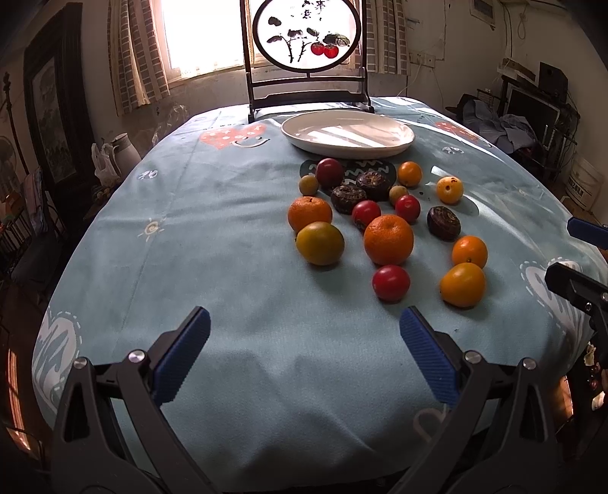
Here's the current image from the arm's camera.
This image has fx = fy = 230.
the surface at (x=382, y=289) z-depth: 17.0 cm
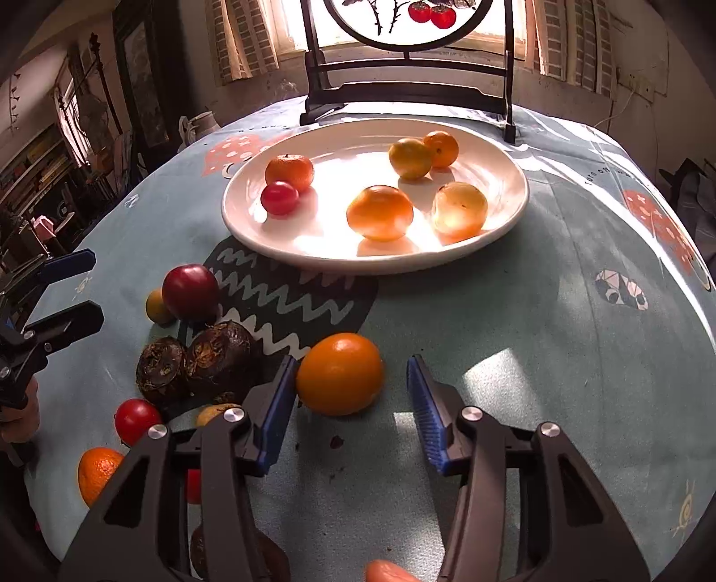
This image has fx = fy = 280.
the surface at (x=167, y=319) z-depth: 16.3 cm
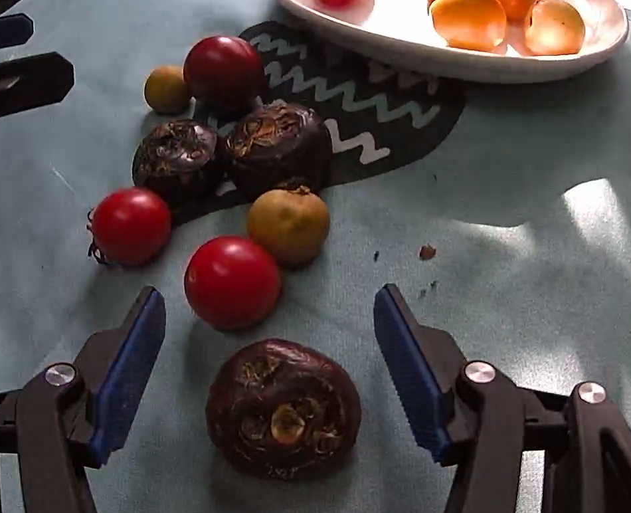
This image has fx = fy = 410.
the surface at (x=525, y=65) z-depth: 14.9 cm
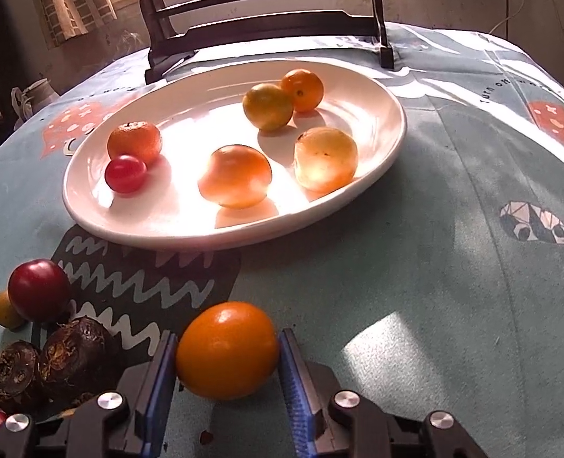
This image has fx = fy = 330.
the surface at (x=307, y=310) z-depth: 14.3 cm
